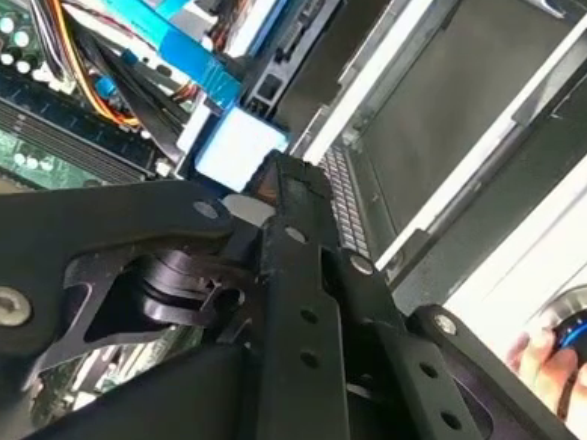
Where along the depth axis is the surface at [430, 41], counting from the camera? Give it in cm. Answer: 33.1 cm
The surface at [71, 278] is how far from the camera? Give it in cm. Answer: 8.4 cm
For my depth test, please say which of the surface at [439, 79] and the surface at [187, 365] is the farther object. Answer: the surface at [439, 79]
Is the surface at [165, 181] more in the foreground than the surface at [12, 136]? Answer: yes
Camera-to-surface at [326, 67] range? Give it in cm. Answer: 18.9 cm
